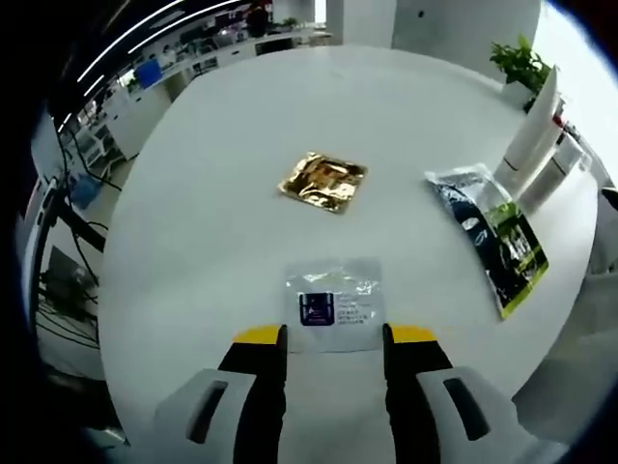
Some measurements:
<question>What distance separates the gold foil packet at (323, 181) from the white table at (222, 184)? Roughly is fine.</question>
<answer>~4 inches</answer>
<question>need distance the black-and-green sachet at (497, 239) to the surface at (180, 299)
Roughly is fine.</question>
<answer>~11 inches</answer>
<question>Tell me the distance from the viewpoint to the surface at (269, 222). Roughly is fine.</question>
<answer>~6 inches</answer>
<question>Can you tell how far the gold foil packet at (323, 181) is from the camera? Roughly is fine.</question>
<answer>~7 inches</answer>
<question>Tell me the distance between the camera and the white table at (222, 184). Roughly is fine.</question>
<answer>~7 inches</answer>
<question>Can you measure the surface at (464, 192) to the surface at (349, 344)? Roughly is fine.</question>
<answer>~7 inches</answer>
